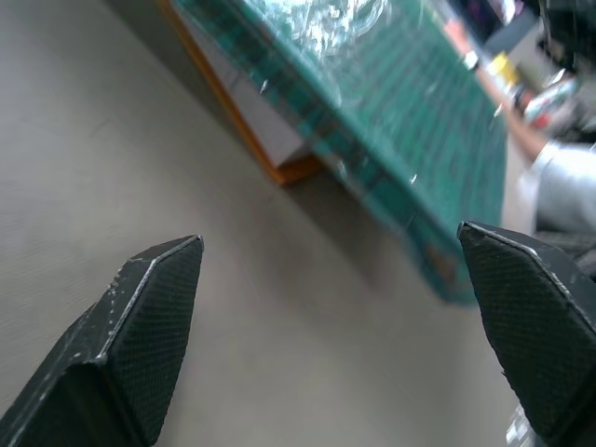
Give the depth of the spot at pixel (285, 239) relative to the camera. A rough figure will do. Answer: 14 cm
How far is the spot at pixel (285, 239) located from the spot at pixel (419, 124)? A rough figure will do. Answer: 8 cm
From this vantage point, how far off is the spot at pixel (89, 106)? A rough figure will do. Answer: 11 cm
Is the spot at pixel (504, 287) more distant from the camera than 5 cm? Reply YES or NO. Answer: YES
what depth is the spot at pixel (579, 337) at
A rough figure will do. Answer: 6 cm
Quick one: depth of the spot at pixel (355, 99)? A rough figure will do. Answer: 13 cm
How far are the spot at pixel (355, 99) and the spot at pixel (273, 209) from each other? A rough figure will do. Answer: 5 cm
